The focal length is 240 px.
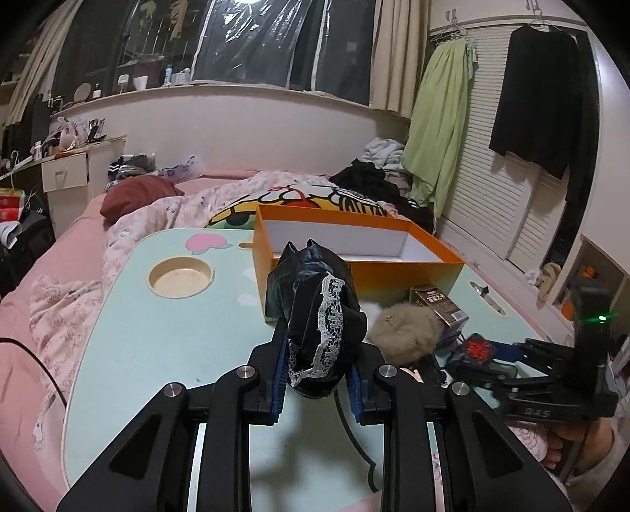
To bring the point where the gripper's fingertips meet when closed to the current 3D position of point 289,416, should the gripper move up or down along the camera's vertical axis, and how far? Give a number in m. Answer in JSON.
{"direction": "down", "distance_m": 0.069}

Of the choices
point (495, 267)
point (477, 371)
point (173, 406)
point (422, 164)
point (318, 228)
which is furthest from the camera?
point (422, 164)

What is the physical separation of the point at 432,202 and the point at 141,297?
133.7 centimetres

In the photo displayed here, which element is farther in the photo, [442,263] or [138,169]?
[138,169]

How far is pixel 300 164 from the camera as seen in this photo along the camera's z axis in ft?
4.501

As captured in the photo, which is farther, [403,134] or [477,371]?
[403,134]

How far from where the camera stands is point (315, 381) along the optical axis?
88 mm

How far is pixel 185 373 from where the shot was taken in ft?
0.474

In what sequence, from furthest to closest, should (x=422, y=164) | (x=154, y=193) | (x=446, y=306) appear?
1. (x=422, y=164)
2. (x=154, y=193)
3. (x=446, y=306)

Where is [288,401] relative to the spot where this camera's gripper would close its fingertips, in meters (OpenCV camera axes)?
(-0.018, 0.062, 0.017)

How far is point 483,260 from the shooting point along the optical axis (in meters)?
0.968

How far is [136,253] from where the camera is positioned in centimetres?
23.8

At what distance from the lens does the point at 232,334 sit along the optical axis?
7.37 inches

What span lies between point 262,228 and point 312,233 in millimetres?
98

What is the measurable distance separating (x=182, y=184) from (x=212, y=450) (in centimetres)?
131.4

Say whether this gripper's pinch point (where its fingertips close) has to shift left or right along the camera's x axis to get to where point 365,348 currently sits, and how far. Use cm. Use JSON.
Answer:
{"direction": "right", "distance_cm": 2.2}

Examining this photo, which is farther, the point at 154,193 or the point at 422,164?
the point at 422,164

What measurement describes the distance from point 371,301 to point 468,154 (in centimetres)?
121.1

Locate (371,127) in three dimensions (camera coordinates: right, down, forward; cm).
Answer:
(37.0, -86.6, 134.4)

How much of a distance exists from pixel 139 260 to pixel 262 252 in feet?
0.522

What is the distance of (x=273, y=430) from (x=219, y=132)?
1.396m

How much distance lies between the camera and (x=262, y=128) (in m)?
1.194

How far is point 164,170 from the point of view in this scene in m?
1.042

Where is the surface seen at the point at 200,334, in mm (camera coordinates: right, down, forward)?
(-93, 60, 178)

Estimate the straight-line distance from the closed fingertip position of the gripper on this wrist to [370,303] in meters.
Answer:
0.105

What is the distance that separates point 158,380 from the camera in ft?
0.432

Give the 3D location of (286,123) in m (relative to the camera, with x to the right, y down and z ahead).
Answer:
(-0.158, -0.797, 1.216)
